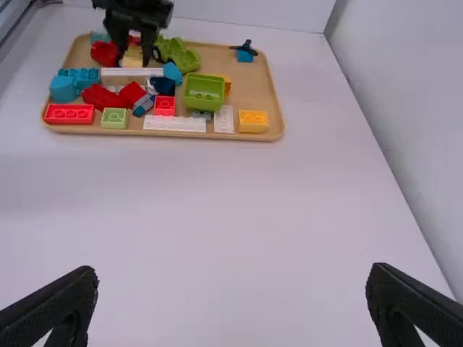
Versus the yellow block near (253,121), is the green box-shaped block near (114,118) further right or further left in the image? left
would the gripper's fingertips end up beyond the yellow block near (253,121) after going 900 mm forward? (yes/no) yes
